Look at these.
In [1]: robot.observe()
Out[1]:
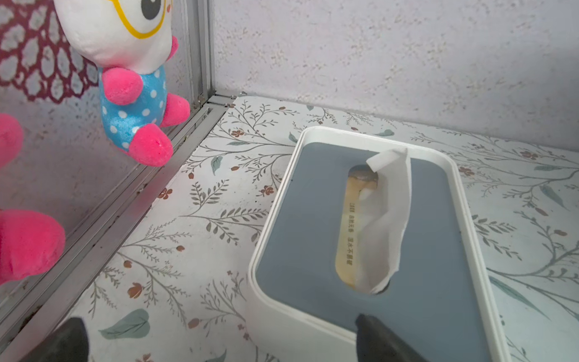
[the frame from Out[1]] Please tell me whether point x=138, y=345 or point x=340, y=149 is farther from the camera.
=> Between point x=138, y=345 and point x=340, y=149, the greater distance from the camera belongs to point x=340, y=149.
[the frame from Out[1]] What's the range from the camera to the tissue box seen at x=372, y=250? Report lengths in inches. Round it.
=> The z-distance from the camera to the tissue box seen at x=372, y=250 is 7 inches.
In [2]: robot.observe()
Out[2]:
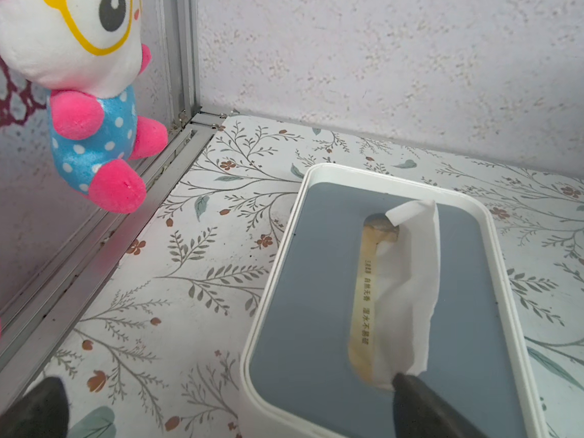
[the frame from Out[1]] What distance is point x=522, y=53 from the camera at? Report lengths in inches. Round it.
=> The distance between the camera and point x=522, y=53 comes out to 15 inches.
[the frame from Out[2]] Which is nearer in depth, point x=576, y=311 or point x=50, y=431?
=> Between point x=576, y=311 and point x=50, y=431, the one more in the foreground is point x=50, y=431.
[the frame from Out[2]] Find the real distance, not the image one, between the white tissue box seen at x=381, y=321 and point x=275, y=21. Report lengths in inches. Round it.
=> The straight-line distance between the white tissue box seen at x=381, y=321 and point x=275, y=21 is 14 inches.
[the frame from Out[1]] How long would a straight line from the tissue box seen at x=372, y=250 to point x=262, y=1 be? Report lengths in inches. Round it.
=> Measured point to point, the tissue box seen at x=372, y=250 and point x=262, y=1 are 14 inches apart.
